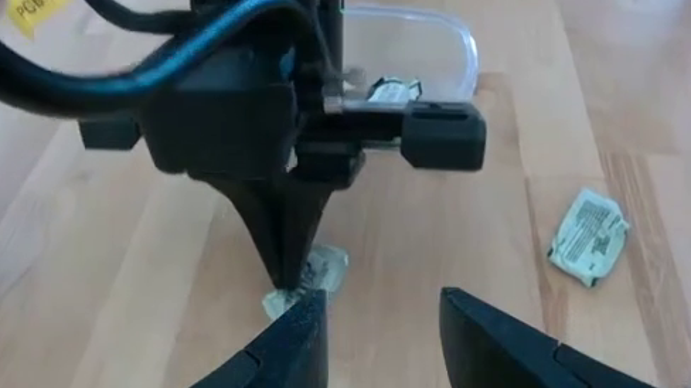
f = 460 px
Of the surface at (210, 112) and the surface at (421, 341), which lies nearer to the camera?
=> The surface at (210, 112), I think.
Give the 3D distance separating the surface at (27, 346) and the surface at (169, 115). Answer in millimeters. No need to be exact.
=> Close to 181 mm.
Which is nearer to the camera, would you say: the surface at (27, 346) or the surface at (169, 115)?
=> The surface at (169, 115) is closest.
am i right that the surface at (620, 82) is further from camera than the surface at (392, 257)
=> Yes.
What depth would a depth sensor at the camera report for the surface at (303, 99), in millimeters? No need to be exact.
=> Close to 166 mm.
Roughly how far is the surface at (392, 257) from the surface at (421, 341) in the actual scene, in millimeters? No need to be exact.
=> Somewhere around 49 mm.
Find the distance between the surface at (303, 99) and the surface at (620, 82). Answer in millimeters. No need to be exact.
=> approx 261 mm
